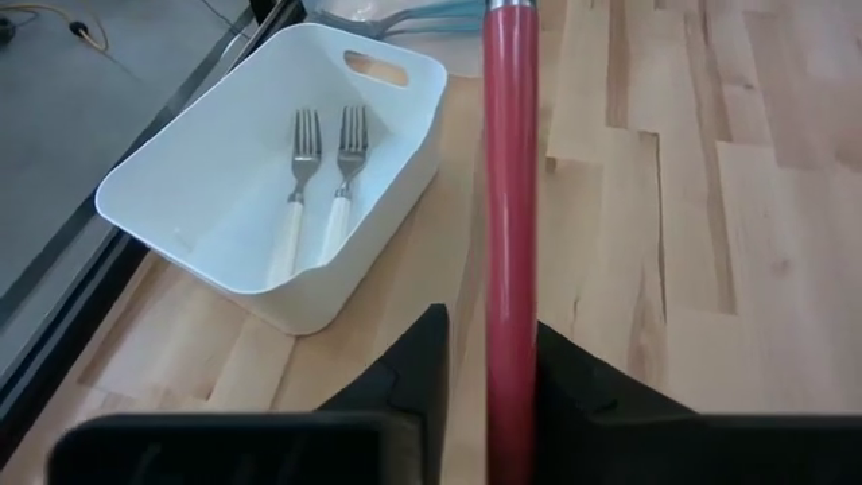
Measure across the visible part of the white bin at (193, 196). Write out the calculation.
Actual size ≈ 15.1 cm
Edges: (205, 94), (397, 227)
Apparent size = √((397 - 205)² + (227 - 94)²) = 234 px
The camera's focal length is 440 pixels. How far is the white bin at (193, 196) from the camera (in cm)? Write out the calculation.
Depth = focal length × actual size / apparent size = 440 × 15.1 / 234 = 28.4 cm
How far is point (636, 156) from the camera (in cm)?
34.3
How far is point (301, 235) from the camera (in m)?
0.310
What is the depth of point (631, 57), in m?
0.406
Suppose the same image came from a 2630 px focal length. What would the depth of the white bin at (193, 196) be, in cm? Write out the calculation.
Depth = focal length × actual size / apparent size = 2630 × 15.1 / 234 = 169.7 cm
